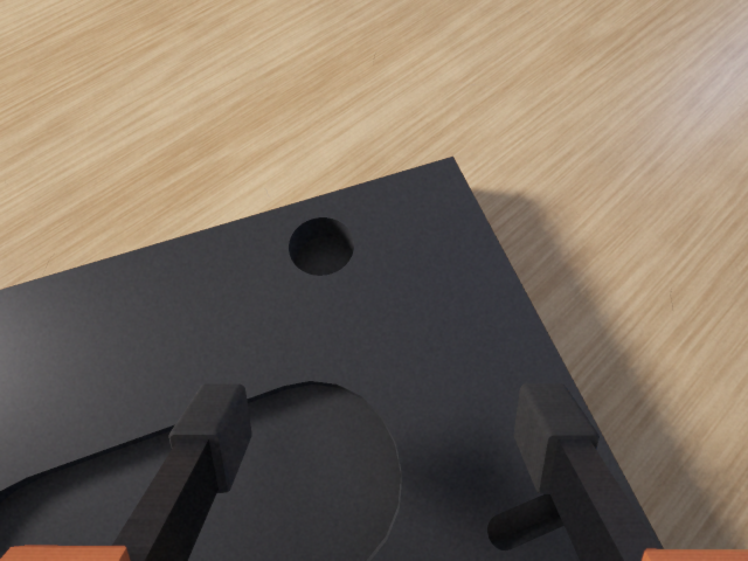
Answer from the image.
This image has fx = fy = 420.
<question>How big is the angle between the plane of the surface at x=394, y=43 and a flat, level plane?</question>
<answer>approx. 0 deg</answer>
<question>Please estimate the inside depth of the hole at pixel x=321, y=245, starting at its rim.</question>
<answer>approx. 14 mm</answer>
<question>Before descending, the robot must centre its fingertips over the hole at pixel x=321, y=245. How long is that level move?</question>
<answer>approx. 61 mm</answer>
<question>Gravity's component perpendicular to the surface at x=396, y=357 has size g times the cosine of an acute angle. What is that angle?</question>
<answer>approx. 0 deg</answer>
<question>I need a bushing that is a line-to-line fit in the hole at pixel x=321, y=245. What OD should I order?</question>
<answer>approx. 23 mm</answer>
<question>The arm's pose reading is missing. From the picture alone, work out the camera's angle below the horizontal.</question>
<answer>approx. 67 deg</answer>
